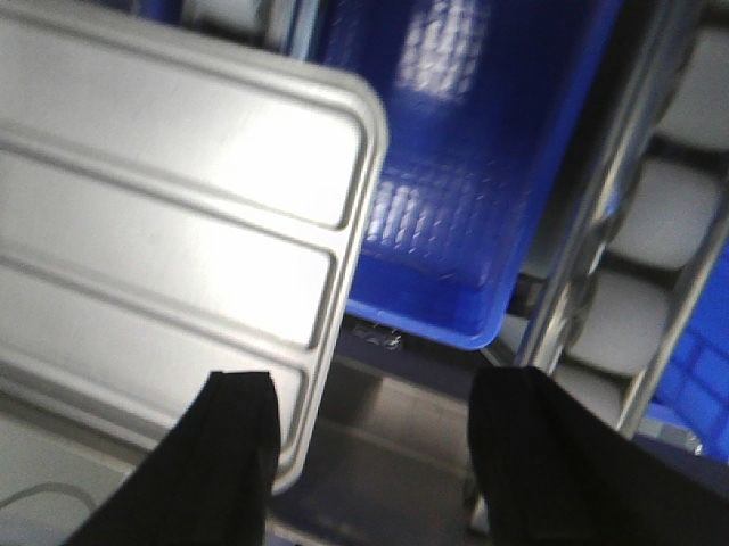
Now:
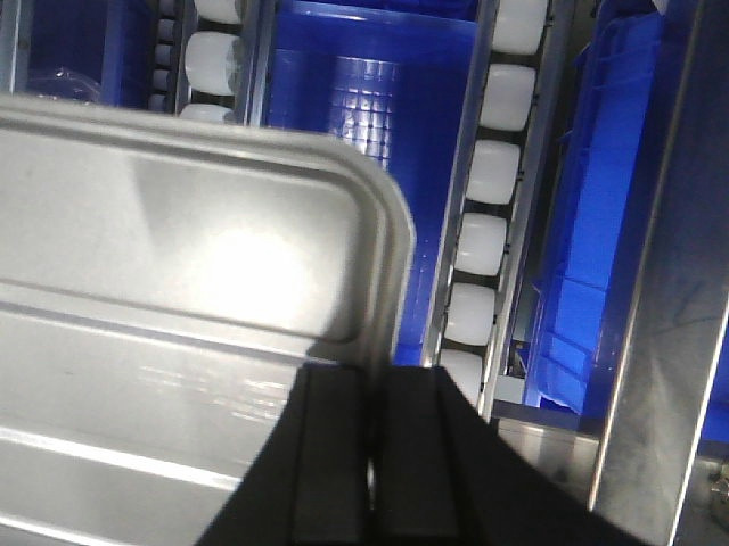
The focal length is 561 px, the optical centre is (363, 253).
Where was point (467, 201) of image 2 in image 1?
[661, 135]
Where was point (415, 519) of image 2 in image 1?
on the gripper
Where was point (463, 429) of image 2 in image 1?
on the gripper
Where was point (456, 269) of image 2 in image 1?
[617, 249]
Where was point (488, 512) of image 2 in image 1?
on the gripper
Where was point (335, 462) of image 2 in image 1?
on the gripper
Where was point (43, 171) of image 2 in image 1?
out of view
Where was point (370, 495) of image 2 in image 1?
on the gripper
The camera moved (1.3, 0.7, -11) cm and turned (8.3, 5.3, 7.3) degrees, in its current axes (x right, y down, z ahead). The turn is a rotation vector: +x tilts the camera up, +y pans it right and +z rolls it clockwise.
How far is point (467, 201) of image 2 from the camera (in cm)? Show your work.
Match in image 1: (661, 135)
Lens distortion: small
Corrected for the turn = (661, 135) rotated by (-8.3, -5.3, -7.3) degrees = (580, 190)
Shift in x = 580 - 467 = 113 px
Pixels from centre = 580 - 363 = 217 px
Depth = (focal length * move right - pixels from centre * move ahead) / shift = (561 * 1.3 - 217 * (-11)) / 113 = (729.3 - (-2387)) / 113 = 3116.3 / 113 = 27.6 cm
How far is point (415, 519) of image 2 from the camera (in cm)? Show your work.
Match in image 1: it moves with the camera, so can't triangulate
Estimated depth ≈ 7.5 cm
